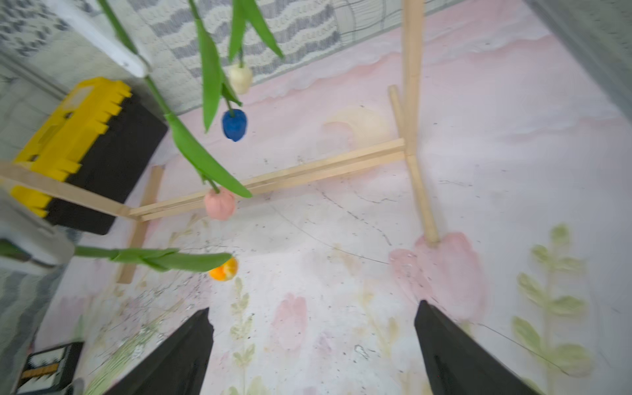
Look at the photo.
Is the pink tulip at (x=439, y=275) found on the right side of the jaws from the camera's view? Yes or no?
Yes
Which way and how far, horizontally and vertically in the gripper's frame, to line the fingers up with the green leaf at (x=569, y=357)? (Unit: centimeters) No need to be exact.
Right: 24 centimeters and down: 14 centimeters
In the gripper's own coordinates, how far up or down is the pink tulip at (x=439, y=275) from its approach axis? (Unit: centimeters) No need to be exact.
Down: 12 centimeters
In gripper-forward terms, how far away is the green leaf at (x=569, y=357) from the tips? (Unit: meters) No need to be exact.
0.06 meters
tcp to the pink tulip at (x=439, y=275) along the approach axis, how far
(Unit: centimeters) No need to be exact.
14 centimeters
